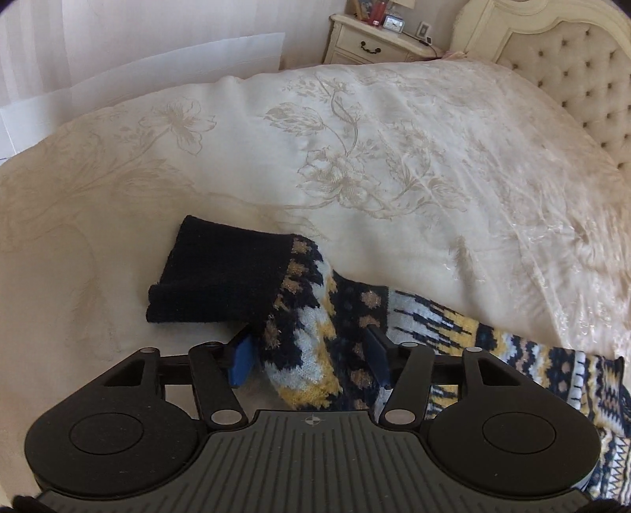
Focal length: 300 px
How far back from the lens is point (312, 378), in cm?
about 12.0 centimeters
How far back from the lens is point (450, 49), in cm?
about 110.6 centimeters
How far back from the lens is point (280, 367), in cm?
about 11.8 centimeters
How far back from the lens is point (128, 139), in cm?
about 17.1 centimeters
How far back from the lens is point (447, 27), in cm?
about 107.1 centimeters
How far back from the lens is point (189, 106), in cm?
about 21.1 centimeters
